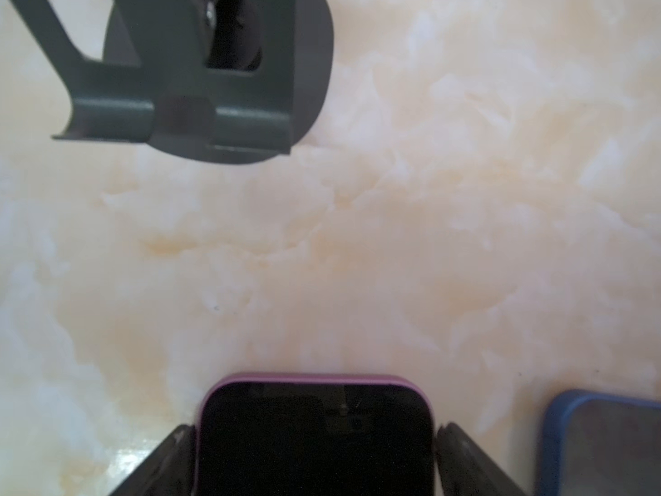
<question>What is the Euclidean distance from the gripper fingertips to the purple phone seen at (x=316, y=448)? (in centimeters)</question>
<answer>0.2 centimeters</answer>
